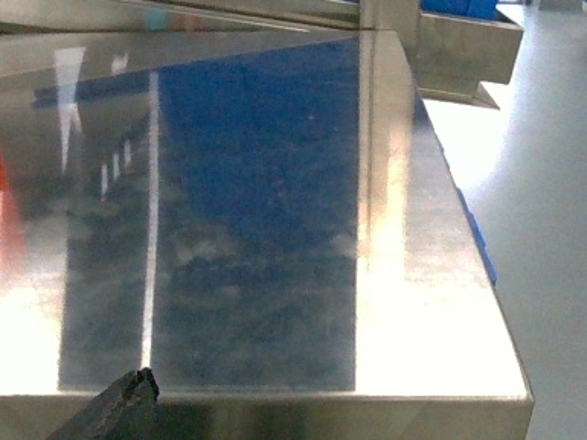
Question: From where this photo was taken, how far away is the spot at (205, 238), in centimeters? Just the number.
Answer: 28.9

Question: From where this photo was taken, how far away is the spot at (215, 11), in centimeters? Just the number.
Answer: 71.7

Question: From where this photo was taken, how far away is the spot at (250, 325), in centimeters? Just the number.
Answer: 22.7

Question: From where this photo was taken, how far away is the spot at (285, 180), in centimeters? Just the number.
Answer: 34.9

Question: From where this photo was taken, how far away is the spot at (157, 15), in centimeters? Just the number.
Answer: 70.3

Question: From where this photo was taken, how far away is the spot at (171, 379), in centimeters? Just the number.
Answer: 20.3

